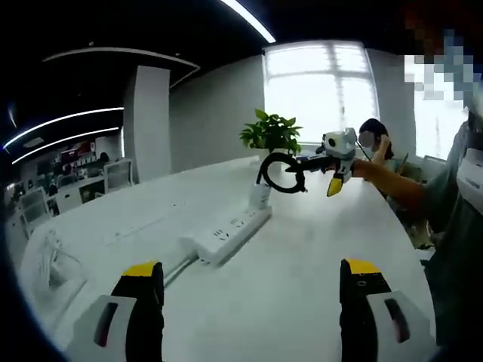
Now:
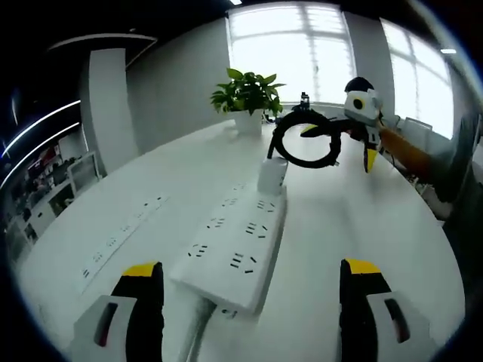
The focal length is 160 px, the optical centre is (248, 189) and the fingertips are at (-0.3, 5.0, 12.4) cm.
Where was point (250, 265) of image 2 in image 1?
[225, 237]
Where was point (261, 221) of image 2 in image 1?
[242, 219]
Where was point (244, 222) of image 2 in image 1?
[231, 217]
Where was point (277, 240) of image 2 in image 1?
[250, 233]
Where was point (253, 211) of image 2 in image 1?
[240, 214]
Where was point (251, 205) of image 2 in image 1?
[240, 211]
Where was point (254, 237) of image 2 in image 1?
[234, 225]
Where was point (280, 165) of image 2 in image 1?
[264, 188]
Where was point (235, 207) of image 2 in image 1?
[229, 210]
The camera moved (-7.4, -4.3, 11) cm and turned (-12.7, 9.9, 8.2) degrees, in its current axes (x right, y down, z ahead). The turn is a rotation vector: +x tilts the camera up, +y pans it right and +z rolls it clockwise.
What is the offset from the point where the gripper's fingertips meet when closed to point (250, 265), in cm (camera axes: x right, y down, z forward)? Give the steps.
In image 1: (225, 237)
Lens distortion: small
With the camera's turn undone = (225, 237) rotated by (12.7, -9.9, -8.2) degrees = (202, 206)
Disparity in y = 206 - 265 = -59 px
Pixels from centre = 206 - 189 = 17 px
Depth = (focal length · move down - pixels from centre · move ahead) / disparity = (160 · (-4.3) - 17 · 11) / (-59) = (-688 - 187) / (-59) = -875 / (-59) = 14.8 cm
Right of the camera ≈ 0.3 cm
Down from the camera ≈ 7.6 cm
Offset = (right, down, depth) - fingertips = (0.3, 7.6, 14.8) - (-0.3, 5.0, 12.4) = (0.6, 2.6, 2.4) cm
Between the fingers? no
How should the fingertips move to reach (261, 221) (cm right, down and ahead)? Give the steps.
In image 1: (242, 219)
Lens distortion: small
With the camera's turn undone = (242, 219) rotated by (12.7, -9.9, -8.2) degrees = (216, 186)
Disparity in x = 216 - 261 = -45 px
Pixels from centre = 216 - 248 = -32 px
Depth = (focal length · move right - pixels from centre · move ahead) / disparity = (160 · (-7.4) - (-32) · 11) / (-45) = (-1184 - (-352)) / (-45) = -832 / (-45) = 18.5 cm
Right of the camera = (x - centre x) · depth / focal length = (261 - 248) · 18.5 / 160 = 1.5 cm
Down from the camera = (y - centre y) · depth / focal length = (221 - 189) · 18.5 / 160 = 3.7 cm
Offset = (right, down, depth) - fingertips = (1.5, 3.7, 18.5) - (-0.3, 5.0, 12.4) = (1.8, -1.3, 6.1) cm
Between the fingers? no
